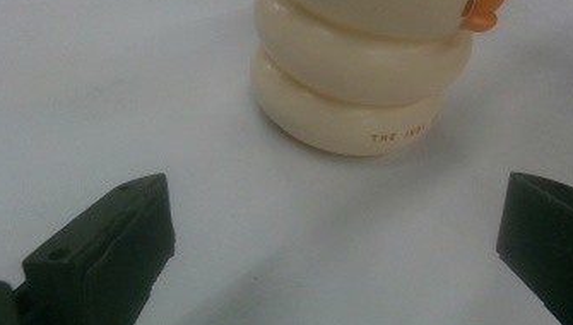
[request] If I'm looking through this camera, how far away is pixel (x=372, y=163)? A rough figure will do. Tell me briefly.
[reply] That's 19 centimeters.
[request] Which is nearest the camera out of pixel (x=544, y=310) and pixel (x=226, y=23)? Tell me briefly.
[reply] I'd say pixel (x=544, y=310).
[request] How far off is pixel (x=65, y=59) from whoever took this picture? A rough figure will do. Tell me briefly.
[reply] Estimated at 21 centimeters.
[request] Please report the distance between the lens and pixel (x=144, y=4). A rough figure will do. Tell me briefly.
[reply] Maybe 26 centimeters.
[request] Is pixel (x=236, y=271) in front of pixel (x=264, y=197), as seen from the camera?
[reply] Yes.
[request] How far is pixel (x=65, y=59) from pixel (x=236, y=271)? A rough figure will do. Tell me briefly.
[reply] The distance is about 16 centimeters.
